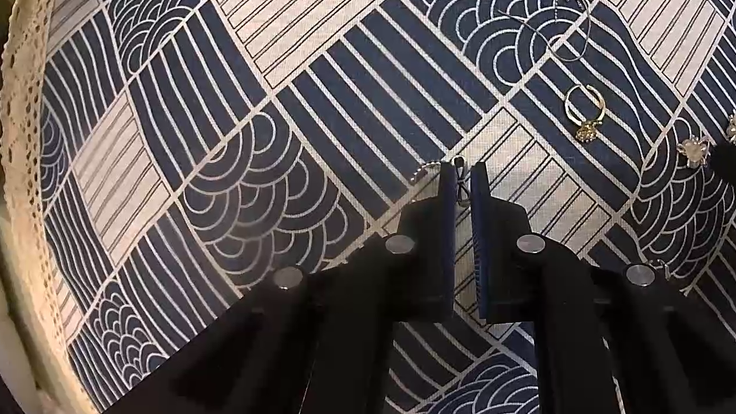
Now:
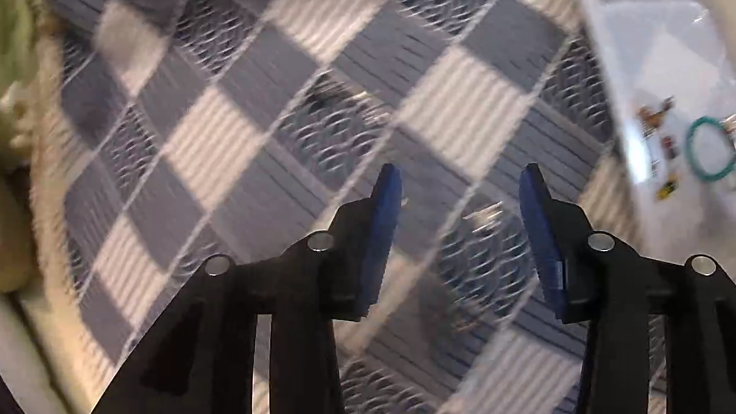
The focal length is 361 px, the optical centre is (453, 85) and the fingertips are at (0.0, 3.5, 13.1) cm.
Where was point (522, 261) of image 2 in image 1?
[712, 216]
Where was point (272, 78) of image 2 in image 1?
out of view
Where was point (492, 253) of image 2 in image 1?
[691, 199]
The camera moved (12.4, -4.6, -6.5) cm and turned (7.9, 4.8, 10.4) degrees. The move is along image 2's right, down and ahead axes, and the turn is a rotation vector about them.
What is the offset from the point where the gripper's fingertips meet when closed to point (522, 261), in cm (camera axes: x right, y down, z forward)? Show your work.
Match in image 1: (712, 216)
Lens distortion: too large to triangulate
Depth by eye ≈ 22.5 cm
Right of the camera ≈ 4.7 cm
Down from the camera ≈ 12.2 cm
Offset = (right, down, depth) − fingertips = (4.7, 12.2, 22.5) − (0.0, 3.5, 13.1) = (4.7, 8.7, 9.4) cm
Is that point where the fingertips would close? no
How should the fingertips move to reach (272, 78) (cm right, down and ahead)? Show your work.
Match in image 1: out of view, so can't triangulate
Depth by eye ≈ 26.2 cm
Right of the camera ≈ -14.5 cm
Down from the camera ≈ -0.5 cm
Offset = (right, down, depth) − fingertips = (-14.5, -0.5, 26.2) − (0.0, 3.5, 13.1) = (-14.5, -4.0, 13.1) cm
Is that point where the fingertips would close? no
